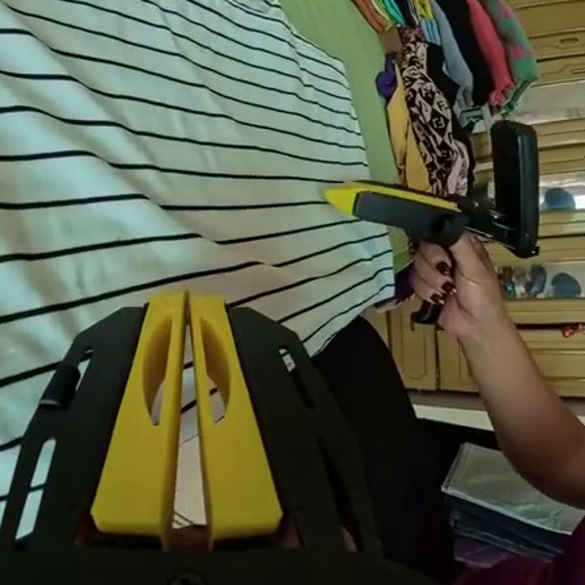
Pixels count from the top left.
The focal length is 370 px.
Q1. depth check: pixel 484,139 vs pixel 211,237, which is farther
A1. Pixel 484,139, I'd say.

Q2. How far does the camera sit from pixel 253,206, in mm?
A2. Estimated at 249 millimetres.

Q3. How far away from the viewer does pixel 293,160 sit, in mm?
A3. It's roughly 307 millimetres from the lens.

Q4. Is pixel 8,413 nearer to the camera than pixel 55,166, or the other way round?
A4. Pixel 8,413 is the nearer one.

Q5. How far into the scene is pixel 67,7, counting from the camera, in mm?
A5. I'd estimate 138 millimetres.

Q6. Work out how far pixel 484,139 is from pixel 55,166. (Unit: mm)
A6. About 1565 millimetres.

